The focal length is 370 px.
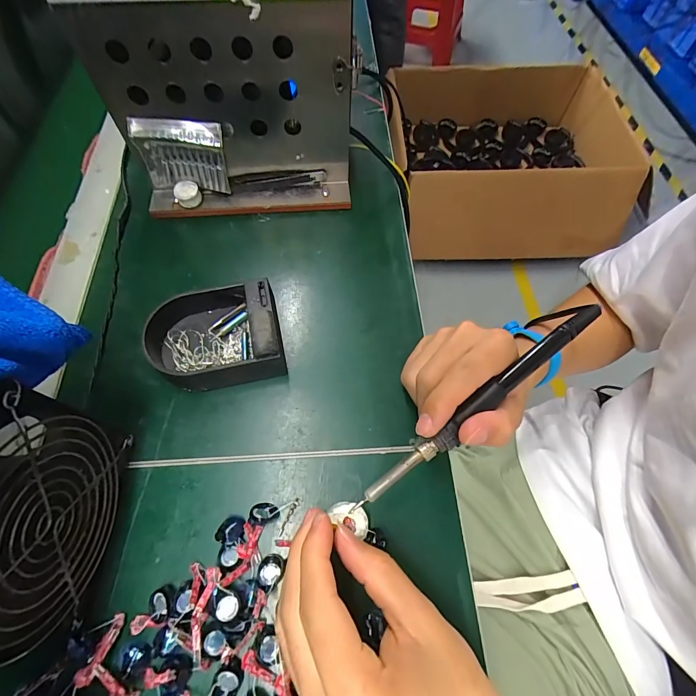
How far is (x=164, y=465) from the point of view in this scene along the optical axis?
0.264m

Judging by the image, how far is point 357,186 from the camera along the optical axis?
38.7 cm

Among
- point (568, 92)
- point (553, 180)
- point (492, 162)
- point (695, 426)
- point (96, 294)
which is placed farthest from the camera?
point (568, 92)

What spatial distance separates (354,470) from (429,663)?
12.1 centimetres

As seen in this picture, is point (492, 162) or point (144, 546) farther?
point (492, 162)

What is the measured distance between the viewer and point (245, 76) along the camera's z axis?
28.6cm

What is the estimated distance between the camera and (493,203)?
43.92 inches

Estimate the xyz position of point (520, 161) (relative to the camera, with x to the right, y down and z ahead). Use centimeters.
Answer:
(65.0, -70.4, 138.1)

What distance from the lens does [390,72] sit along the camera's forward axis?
3.997 feet

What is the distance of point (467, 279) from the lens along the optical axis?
127.0 cm

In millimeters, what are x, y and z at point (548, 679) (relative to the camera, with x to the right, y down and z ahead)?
(171, 284, 313)

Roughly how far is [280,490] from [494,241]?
116.8 cm

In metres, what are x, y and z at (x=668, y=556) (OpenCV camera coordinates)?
(0.256, 0.166, 0.293)

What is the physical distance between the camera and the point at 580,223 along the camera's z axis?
46.43 inches

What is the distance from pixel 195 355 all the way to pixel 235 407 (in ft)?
0.173

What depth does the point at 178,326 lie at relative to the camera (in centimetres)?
30.8

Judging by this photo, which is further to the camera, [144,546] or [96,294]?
[96,294]

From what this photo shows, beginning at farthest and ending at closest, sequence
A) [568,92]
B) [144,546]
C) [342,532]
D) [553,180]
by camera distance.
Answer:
1. [568,92]
2. [553,180]
3. [144,546]
4. [342,532]

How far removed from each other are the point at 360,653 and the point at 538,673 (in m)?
0.277

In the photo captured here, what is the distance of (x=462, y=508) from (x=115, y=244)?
1.457 ft

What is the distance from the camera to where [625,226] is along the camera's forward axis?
1.199m

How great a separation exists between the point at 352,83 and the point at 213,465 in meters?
0.318
